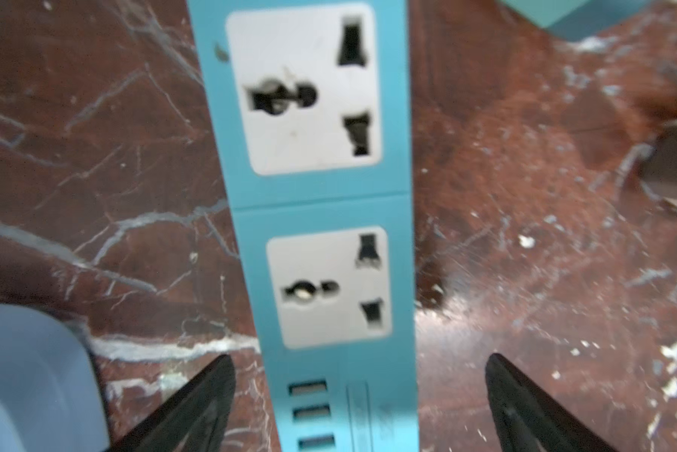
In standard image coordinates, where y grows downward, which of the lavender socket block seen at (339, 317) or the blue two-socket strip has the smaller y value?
The blue two-socket strip
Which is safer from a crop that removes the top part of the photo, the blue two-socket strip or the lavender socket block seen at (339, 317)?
The lavender socket block
